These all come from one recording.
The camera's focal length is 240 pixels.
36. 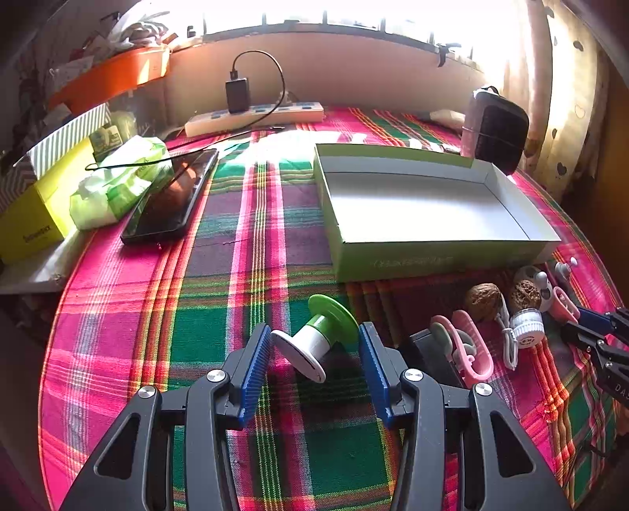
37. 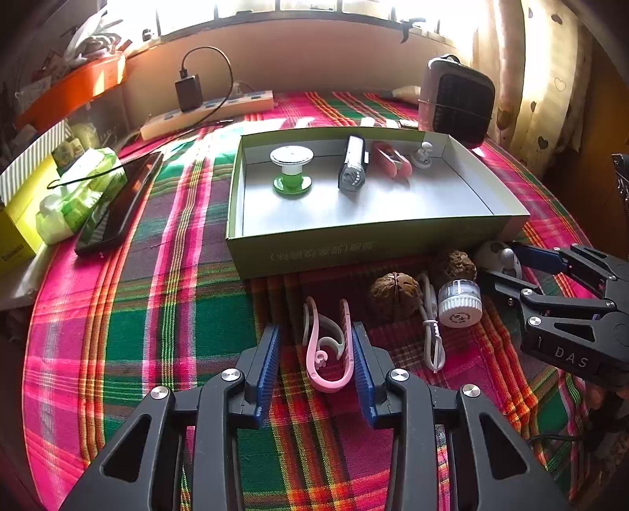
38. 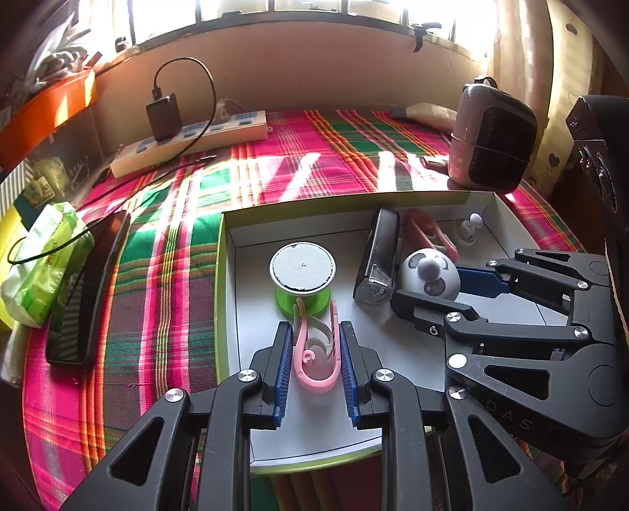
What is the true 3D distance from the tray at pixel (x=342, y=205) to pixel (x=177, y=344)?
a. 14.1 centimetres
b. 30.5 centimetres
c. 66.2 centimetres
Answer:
a. 14.1 centimetres
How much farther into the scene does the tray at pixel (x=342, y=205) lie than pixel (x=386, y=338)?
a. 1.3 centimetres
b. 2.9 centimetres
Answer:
b. 2.9 centimetres
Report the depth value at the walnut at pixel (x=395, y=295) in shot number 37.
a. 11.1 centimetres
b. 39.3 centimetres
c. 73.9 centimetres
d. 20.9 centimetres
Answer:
a. 11.1 centimetres
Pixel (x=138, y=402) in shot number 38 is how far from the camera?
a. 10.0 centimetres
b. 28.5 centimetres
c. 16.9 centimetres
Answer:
a. 10.0 centimetres
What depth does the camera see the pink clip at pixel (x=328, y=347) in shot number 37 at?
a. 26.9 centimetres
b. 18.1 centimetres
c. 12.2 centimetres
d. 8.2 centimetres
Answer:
c. 12.2 centimetres
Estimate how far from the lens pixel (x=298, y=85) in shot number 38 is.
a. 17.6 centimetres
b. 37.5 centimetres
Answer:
b. 37.5 centimetres
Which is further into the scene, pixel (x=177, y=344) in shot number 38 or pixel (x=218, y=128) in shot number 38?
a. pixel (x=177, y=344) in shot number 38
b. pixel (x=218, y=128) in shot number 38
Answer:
b. pixel (x=218, y=128) in shot number 38
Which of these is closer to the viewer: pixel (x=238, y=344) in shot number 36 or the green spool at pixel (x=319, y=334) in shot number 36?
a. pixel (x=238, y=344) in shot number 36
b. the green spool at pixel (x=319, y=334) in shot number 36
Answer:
b. the green spool at pixel (x=319, y=334) in shot number 36
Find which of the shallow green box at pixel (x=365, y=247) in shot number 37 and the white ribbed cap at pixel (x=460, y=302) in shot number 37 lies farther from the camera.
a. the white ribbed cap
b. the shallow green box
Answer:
b. the shallow green box
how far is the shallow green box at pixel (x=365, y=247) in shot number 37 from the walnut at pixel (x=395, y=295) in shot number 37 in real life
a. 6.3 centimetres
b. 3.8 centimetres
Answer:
b. 3.8 centimetres
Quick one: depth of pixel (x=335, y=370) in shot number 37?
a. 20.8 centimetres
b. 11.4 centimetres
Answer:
b. 11.4 centimetres
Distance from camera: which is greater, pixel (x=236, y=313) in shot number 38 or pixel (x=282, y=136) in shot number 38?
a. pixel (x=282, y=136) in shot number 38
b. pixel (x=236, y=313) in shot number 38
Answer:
a. pixel (x=282, y=136) in shot number 38
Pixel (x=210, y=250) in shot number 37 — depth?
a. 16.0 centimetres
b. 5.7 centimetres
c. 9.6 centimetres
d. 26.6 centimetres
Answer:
a. 16.0 centimetres
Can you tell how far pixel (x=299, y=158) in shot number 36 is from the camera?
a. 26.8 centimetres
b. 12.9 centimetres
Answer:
a. 26.8 centimetres
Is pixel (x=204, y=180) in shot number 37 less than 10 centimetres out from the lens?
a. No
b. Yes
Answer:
a. No
